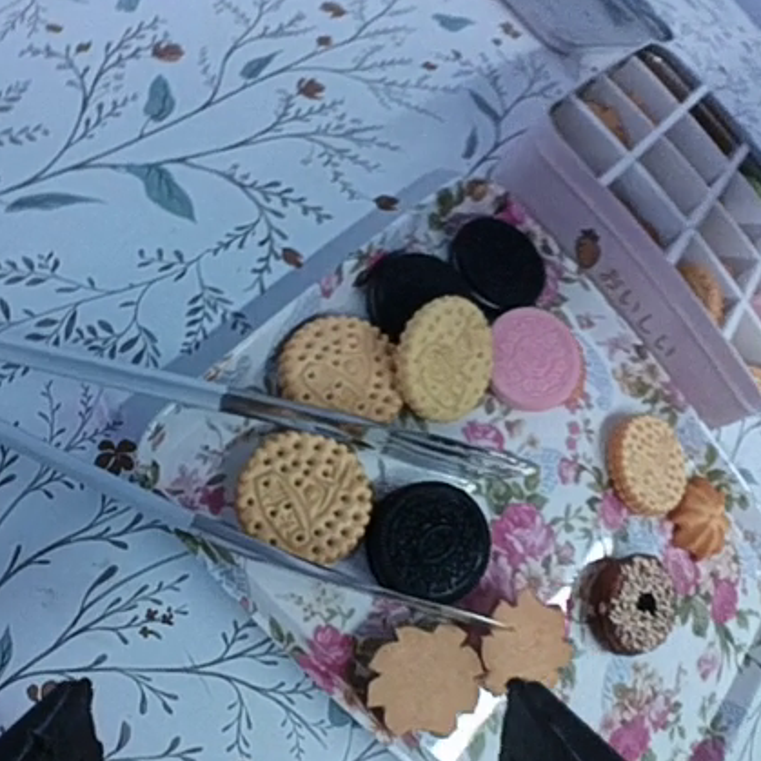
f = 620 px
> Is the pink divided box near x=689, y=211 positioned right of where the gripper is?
yes
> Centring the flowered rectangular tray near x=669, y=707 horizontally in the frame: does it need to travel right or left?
left
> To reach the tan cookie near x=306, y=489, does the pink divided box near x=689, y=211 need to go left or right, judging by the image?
left
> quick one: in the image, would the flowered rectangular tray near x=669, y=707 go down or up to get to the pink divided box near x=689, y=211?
up
